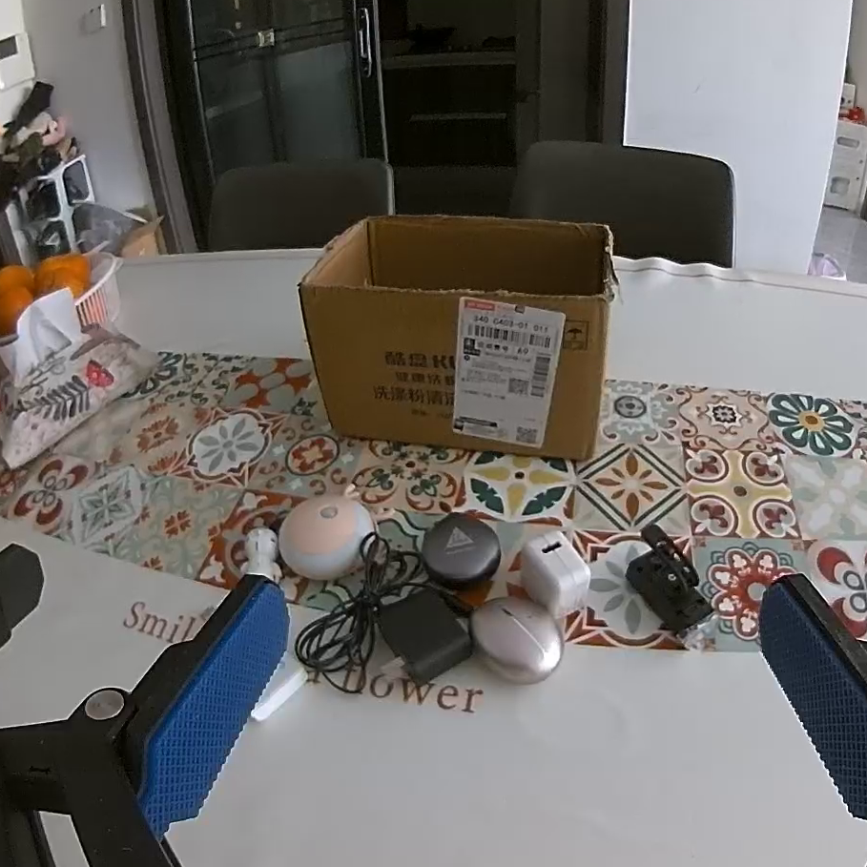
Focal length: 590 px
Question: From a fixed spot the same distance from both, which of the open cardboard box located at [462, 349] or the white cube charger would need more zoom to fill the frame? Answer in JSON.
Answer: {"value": "the white cube charger"}

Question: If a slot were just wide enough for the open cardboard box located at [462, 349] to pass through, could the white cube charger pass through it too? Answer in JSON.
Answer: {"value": "yes"}

